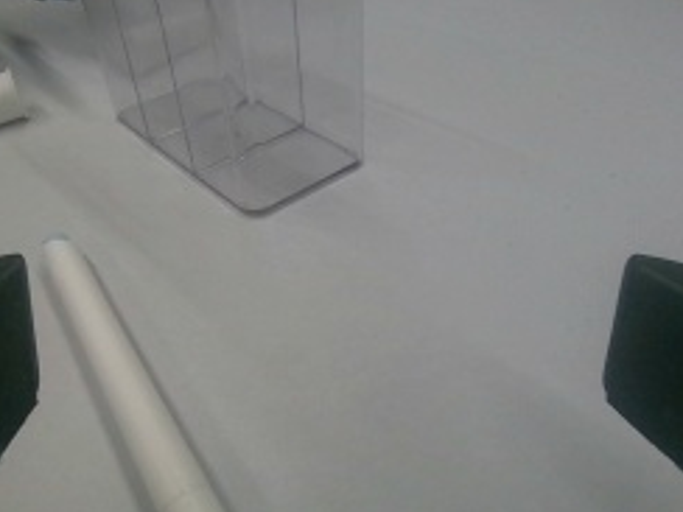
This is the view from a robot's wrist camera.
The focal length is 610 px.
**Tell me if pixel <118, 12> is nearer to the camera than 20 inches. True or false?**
True.

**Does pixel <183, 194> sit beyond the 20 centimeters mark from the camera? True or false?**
True.

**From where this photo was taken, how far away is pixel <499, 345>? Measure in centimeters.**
17.9

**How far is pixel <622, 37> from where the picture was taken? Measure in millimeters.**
340

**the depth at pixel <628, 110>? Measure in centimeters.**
28.2

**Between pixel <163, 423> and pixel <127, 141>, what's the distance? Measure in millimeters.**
173

